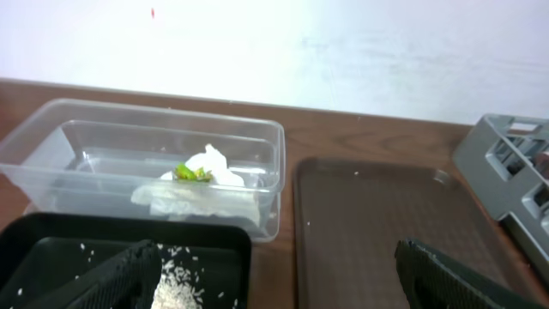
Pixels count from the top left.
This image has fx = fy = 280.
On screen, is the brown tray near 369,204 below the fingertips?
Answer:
no
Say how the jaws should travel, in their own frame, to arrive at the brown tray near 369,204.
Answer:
14.6 cm right, 19.3 cm down, 29.1 cm forward
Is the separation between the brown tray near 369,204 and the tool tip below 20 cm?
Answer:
no
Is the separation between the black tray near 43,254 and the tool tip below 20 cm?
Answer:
no
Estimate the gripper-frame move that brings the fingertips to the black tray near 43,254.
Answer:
27.6 cm left, 17.7 cm down, 16.9 cm forward
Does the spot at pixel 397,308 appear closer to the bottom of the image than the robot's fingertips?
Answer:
yes
